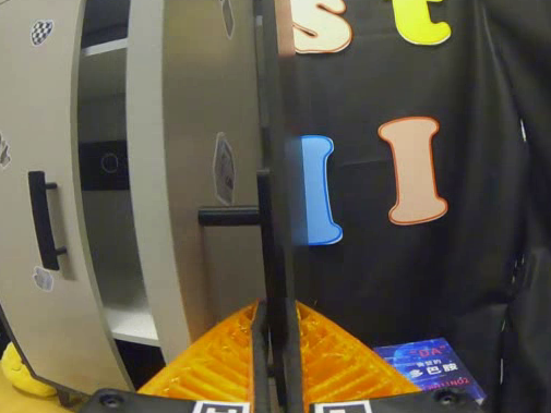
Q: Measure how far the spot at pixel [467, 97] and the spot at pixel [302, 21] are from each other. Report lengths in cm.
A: 54.4
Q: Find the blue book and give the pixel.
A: [426, 362]
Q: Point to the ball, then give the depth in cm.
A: ball not found
